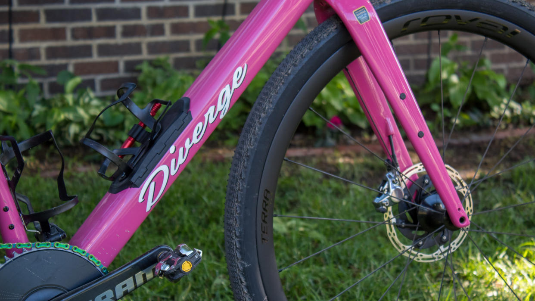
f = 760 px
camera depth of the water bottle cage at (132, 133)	111.9 cm
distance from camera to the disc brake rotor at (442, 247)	126.3 cm
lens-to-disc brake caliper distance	121.0 cm
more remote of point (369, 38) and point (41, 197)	point (41, 197)
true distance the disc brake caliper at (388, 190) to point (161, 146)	36.9 cm
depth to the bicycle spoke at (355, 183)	125.7 cm
